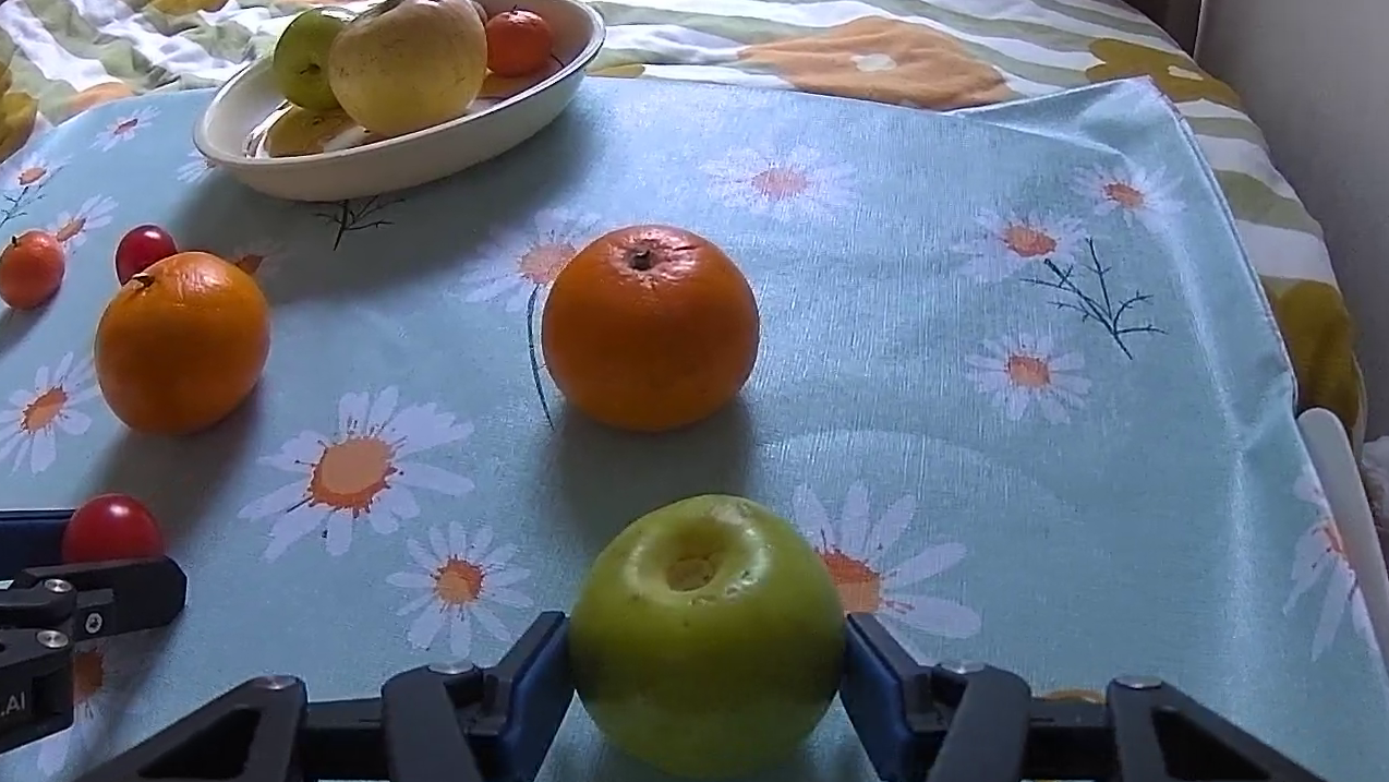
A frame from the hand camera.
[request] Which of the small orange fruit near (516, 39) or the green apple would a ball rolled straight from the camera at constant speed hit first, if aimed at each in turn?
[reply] the green apple
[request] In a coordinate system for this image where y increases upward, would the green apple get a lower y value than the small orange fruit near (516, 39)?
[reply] yes
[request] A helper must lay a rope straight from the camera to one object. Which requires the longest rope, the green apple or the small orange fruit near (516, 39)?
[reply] the small orange fruit
